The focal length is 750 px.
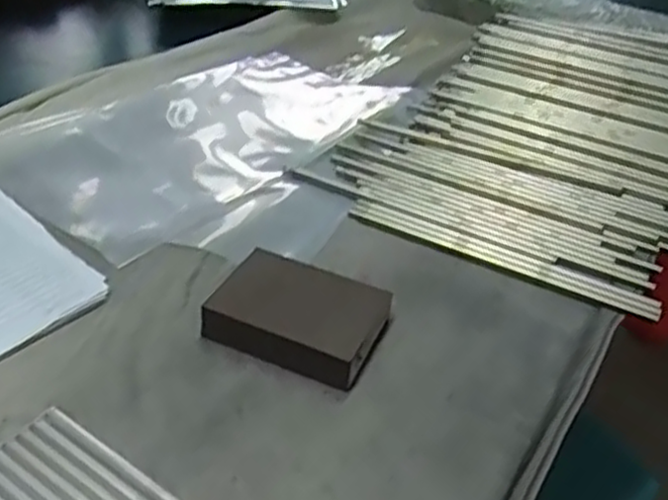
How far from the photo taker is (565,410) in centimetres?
45.1

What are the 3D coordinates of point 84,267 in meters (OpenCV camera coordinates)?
(-0.165, 0.011, 0.494)

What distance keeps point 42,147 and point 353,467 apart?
0.401m

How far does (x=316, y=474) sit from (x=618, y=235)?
32.6 cm

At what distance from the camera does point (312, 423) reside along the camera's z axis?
1.332 ft

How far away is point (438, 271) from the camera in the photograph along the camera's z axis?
53.6cm

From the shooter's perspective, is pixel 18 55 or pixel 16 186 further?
pixel 18 55

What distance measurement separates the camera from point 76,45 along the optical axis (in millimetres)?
1047

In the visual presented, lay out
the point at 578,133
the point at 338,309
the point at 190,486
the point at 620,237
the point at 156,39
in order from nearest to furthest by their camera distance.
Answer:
1. the point at 190,486
2. the point at 338,309
3. the point at 620,237
4. the point at 578,133
5. the point at 156,39

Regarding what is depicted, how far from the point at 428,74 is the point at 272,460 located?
0.514 m

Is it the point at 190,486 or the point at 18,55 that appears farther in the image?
the point at 18,55

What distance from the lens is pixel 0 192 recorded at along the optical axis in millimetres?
563

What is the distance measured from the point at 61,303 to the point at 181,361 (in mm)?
88

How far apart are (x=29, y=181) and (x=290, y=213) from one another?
206 mm

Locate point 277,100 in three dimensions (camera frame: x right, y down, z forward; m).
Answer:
(-0.056, -0.150, 0.749)

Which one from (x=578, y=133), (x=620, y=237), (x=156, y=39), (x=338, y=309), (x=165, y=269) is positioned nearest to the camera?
(x=338, y=309)

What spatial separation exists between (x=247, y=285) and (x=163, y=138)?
26.1 centimetres

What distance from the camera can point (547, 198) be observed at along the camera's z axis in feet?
1.994

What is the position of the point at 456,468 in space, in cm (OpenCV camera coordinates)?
(6.3, 11.2, 38.5)

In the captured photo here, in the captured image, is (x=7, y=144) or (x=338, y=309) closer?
(x=338, y=309)

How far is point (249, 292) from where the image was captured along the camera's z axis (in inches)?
17.90

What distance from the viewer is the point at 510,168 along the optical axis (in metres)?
0.633

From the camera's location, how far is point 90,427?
0.382m
